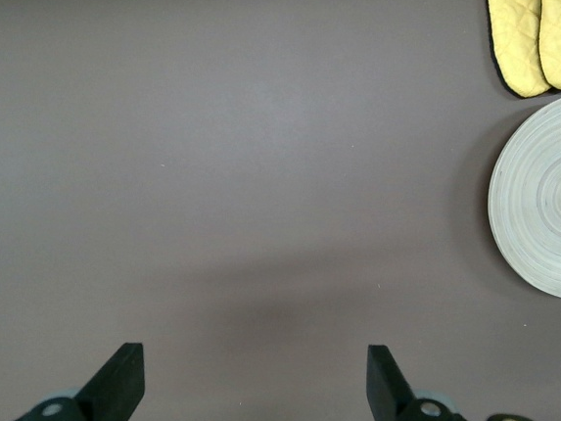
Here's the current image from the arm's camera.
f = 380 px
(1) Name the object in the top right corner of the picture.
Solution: Yellow quilted fabric item with black edging
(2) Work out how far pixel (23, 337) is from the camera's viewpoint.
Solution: About 0.581 m
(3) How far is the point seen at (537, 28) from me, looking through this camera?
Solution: About 0.526 m
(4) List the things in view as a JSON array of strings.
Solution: ["yellow quilted item with black trim", "round whitish object with concentric rings", "black gripper fingers", "grey-brown surface"]
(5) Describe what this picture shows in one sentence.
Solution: A gripper's two black fingers reach over a plain grey-brown surface, with a round whitish ringed object and something yellow and quilted with black edging partly in view on the right.
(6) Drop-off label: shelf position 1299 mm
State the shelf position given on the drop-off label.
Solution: The shelf position on the label is 1299 mm.
